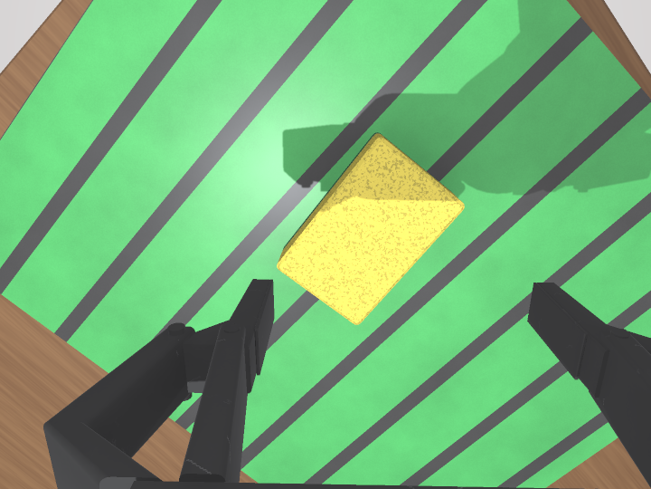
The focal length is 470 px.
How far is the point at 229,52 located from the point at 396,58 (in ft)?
0.311

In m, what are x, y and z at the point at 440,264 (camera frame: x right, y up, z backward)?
(0.074, -0.013, -0.301)

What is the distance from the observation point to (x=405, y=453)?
34.9 centimetres

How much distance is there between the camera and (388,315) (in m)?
0.313

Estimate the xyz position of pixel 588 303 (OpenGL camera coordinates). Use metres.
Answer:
(0.172, -0.039, -0.305)

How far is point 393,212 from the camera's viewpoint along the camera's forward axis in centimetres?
25.7

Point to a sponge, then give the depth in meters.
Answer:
(368, 230), 0.261 meters

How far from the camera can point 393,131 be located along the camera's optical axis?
0.275 metres

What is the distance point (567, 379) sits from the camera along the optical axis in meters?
0.323

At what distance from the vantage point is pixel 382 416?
13.35 inches

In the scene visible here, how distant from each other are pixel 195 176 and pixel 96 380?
17.4 centimetres

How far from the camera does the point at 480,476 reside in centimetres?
35.3

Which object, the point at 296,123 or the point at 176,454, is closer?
the point at 296,123

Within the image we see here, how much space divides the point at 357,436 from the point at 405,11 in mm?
284

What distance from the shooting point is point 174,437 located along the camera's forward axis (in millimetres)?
354

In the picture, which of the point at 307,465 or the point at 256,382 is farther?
the point at 307,465

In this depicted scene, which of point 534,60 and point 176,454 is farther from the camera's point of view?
point 176,454
